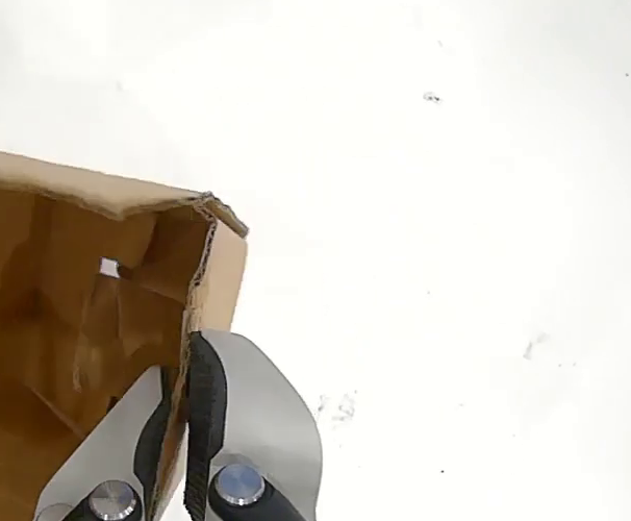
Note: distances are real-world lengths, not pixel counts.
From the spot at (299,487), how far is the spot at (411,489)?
23.5 centimeters
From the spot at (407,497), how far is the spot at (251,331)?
14.3 centimeters
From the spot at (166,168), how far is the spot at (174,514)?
16.5 centimeters
